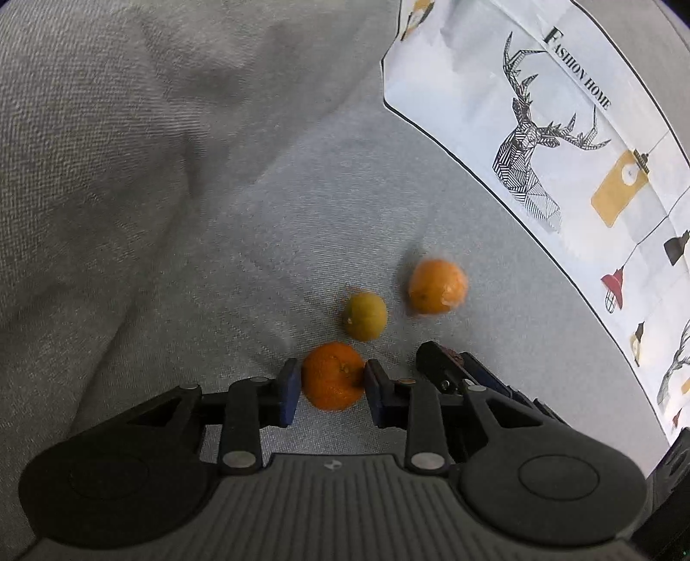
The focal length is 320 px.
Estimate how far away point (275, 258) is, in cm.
19.4
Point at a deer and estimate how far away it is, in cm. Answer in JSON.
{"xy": [539, 143], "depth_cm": 30.7}
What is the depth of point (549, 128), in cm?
29.9
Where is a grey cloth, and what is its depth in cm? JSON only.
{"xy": [130, 173], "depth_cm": 8.7}
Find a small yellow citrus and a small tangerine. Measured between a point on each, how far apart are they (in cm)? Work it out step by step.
Small yellow citrus: pixel (365, 316), depth ≈ 18.3 cm
Small tangerine: pixel (332, 376), depth ≈ 13.8 cm
Gap across the image ≈ 2.9 cm
Depth gap = 18.3 - 13.8 = 4.5 cm
Distance = √(gap across the image² + depth gap²) = √(2.9² + 4.5²) = 5.4 cm
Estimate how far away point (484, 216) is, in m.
0.277
